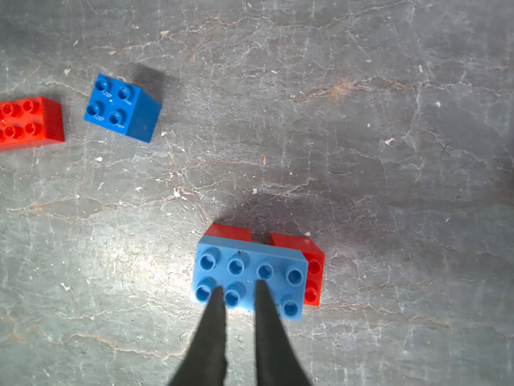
What is the projected distance from the fingertips to the blue four-stud brick @ (x=122, y=108) along the approach direction (centimetres)? Reply in plain English.
Projected onto the approach axis, the distance from the fingertips to the blue four-stud brick @ (x=122, y=108) comes to 9.6 centimeters.

What is the projected distance from the fingertips to the long blue studded plastic brick @ (x=232, y=263) along the approach direction (centimetres)? Reply in plain English.
Projected onto the approach axis, the distance from the fingertips to the long blue studded plastic brick @ (x=232, y=263) comes to 3.3 centimeters.

how much left or right till im lined up with the blue four-stud brick @ (x=122, y=108)
Answer in centimetres. Reply in plain English.
The left/right displacement of the blue four-stud brick @ (x=122, y=108) relative to the tool tip is 8.0 centimeters to the left.

